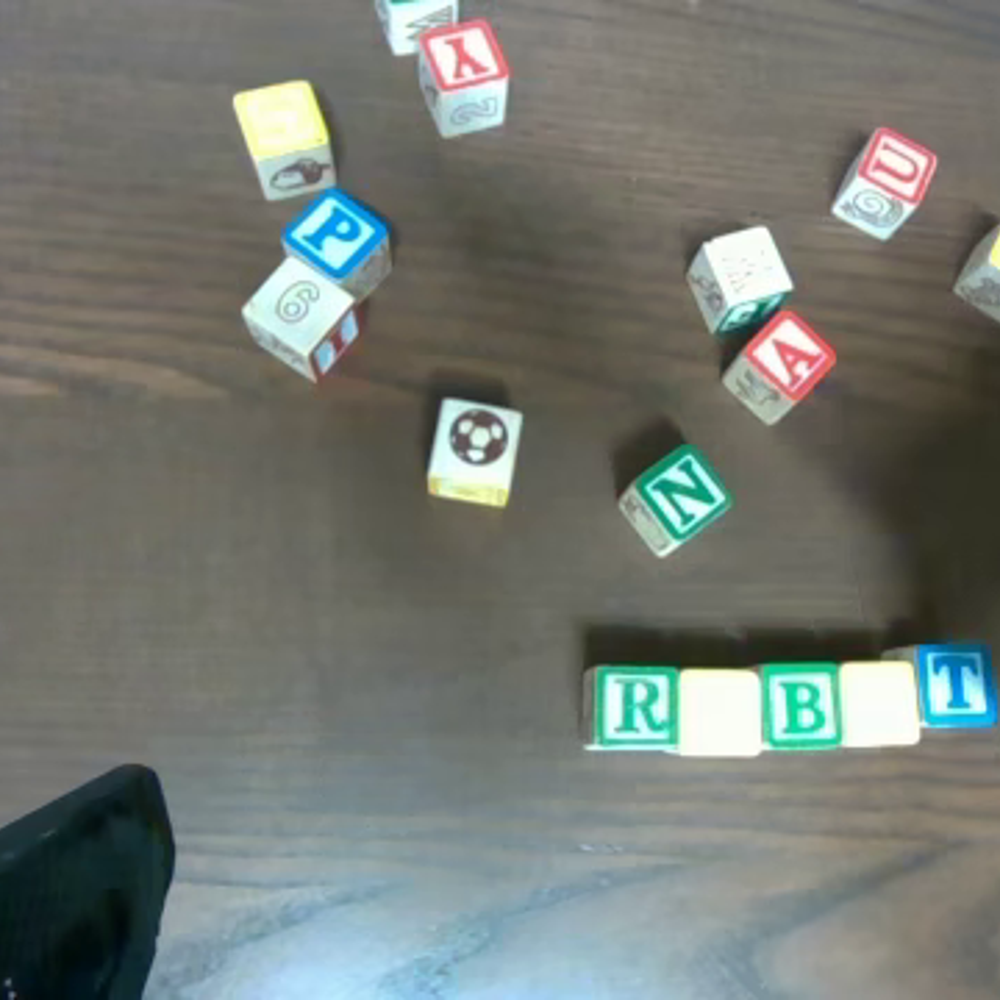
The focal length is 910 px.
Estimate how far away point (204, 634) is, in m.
0.327
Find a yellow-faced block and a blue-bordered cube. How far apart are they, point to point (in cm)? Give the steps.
Yellow-faced block: at (718, 693), depth ≈ 32.2 cm
Blue-bordered cube: at (334, 237), depth ≈ 34.0 cm
Difference across the image ≈ 22.0 cm
Depth difference = 34.0 - 32.2 = 1.8 cm
Straight-line distance = √(difference across the image² + depth difference²) = √(22.0² + 1.8²) = 22.1 cm
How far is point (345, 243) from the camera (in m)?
0.340
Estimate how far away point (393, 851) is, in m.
0.320
